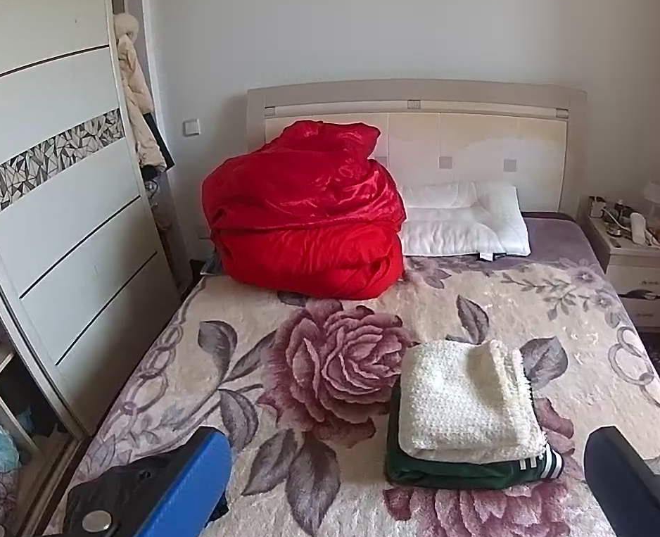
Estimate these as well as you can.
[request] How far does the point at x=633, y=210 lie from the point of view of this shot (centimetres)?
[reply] It's roughly 169.0 cm from the lens.
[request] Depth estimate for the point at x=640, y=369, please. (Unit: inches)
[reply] Close to 36.4 in.
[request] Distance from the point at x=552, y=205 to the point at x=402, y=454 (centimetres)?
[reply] Best guess: 150.8 cm.
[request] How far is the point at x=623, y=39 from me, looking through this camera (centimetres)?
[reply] The depth is 144.5 cm.
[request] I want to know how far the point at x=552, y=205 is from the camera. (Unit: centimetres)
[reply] It's 180.0 cm away.
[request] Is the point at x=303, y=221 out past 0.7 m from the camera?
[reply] Yep
